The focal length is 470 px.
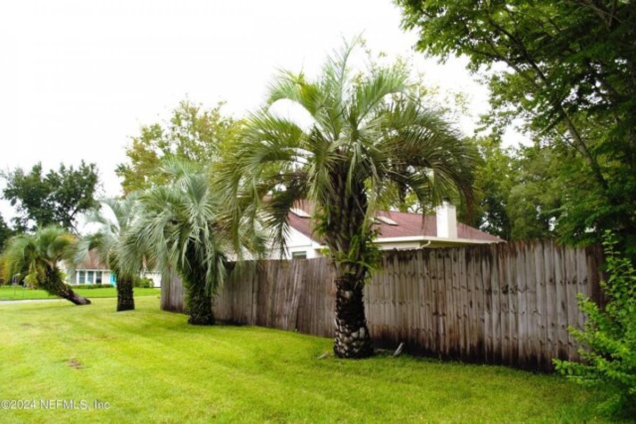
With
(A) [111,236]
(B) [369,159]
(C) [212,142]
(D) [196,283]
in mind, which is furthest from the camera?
(C) [212,142]

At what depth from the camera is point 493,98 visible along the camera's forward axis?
1166cm

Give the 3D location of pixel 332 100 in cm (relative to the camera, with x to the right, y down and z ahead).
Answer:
(21, -165, 699)

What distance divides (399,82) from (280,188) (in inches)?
107

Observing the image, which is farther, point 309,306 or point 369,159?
point 309,306

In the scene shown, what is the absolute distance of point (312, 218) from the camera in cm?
764

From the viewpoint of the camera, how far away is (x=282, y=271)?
11281 mm

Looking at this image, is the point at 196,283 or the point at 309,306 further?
the point at 196,283

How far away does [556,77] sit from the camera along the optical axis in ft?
17.3

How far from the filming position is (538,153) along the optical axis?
12391 millimetres

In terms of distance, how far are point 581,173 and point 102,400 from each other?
6238mm

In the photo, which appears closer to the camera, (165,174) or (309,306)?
(309,306)

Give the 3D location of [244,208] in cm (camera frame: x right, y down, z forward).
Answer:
(-123, -7, 789)

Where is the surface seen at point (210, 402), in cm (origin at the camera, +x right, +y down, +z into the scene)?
(-120, 211, 523)

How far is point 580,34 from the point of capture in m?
5.33

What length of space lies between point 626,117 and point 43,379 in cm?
780

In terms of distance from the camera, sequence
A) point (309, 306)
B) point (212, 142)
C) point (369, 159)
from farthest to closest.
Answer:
point (212, 142) > point (309, 306) > point (369, 159)

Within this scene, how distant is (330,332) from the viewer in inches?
382

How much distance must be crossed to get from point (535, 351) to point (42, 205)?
213 ft

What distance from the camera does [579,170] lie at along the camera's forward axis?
17.1 feet

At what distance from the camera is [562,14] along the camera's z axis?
5848mm

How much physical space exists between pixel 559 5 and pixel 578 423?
4.70m

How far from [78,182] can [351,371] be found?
6311 cm
